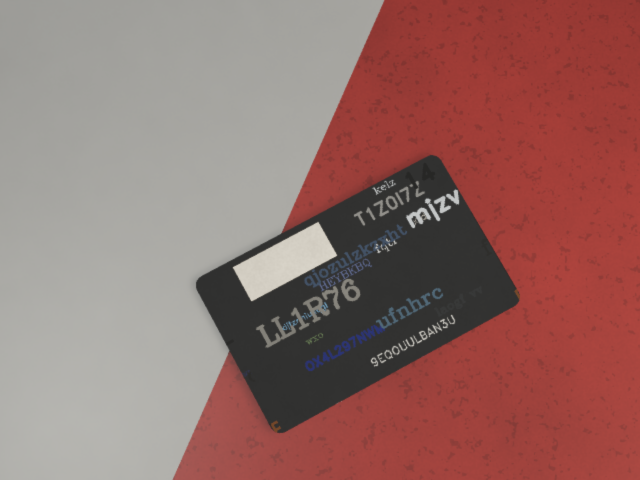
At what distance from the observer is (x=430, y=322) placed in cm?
42.7

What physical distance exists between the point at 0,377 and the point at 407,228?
5.18 inches

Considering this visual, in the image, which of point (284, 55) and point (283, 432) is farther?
point (284, 55)

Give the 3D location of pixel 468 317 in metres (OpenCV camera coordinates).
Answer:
(0.045, 0.024, 0.428)

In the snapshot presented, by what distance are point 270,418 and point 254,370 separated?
15mm

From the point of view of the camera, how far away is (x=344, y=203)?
1.428 ft

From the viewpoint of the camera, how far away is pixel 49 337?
426 millimetres

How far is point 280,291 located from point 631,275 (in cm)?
10.8

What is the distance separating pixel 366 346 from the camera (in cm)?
42.5

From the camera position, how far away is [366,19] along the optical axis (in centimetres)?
45.0

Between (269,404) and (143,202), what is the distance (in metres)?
0.074

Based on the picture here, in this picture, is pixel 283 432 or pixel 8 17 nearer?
pixel 283 432

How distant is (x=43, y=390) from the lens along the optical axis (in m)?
0.422

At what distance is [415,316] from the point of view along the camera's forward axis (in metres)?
0.428

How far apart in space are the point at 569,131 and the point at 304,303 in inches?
3.94

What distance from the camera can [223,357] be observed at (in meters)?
0.425

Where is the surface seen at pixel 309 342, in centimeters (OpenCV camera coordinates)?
(-0.3, 3.1, 42.5)

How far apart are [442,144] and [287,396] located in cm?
9.3

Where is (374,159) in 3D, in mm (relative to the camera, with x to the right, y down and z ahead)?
(17, -25, 440)

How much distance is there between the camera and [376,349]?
0.425 meters
